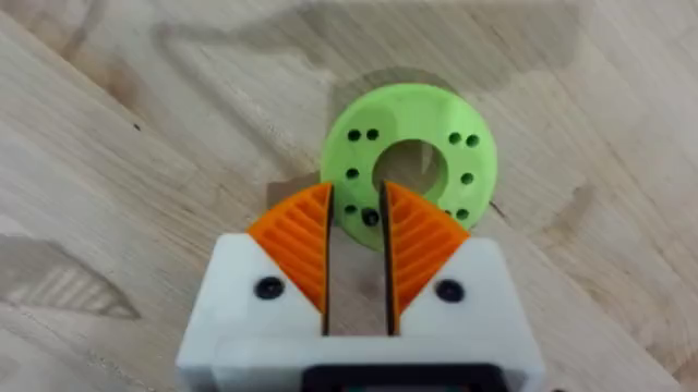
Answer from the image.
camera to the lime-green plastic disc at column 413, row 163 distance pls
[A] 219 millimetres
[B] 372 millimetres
A
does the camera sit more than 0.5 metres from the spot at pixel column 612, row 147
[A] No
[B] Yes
A
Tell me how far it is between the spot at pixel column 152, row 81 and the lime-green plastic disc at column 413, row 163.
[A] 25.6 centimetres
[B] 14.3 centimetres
B
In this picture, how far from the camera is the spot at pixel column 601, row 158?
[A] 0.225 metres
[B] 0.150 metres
A
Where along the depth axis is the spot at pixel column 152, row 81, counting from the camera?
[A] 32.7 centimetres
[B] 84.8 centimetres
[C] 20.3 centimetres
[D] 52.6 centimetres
C
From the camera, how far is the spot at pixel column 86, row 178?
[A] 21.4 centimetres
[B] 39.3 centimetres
A
